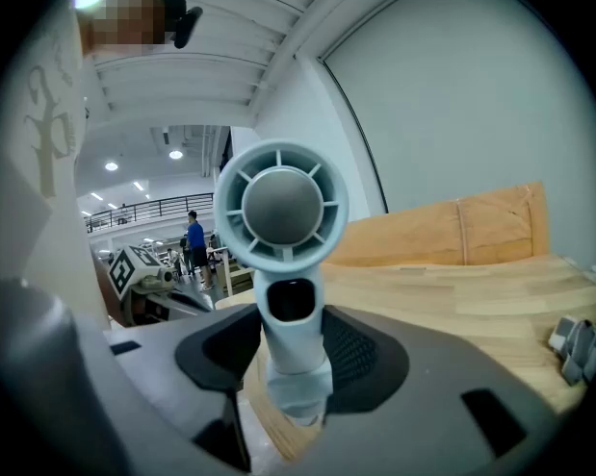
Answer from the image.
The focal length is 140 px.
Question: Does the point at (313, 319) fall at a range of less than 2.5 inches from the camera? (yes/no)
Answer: no

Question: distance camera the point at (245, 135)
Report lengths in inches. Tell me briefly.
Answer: About 84 inches from the camera.

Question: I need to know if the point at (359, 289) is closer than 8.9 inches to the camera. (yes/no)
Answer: no

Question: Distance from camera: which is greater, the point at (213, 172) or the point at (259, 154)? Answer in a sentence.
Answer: That would be the point at (213, 172).

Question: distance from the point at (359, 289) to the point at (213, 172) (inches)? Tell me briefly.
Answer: Around 289 inches.

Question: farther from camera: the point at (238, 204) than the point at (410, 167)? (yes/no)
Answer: no

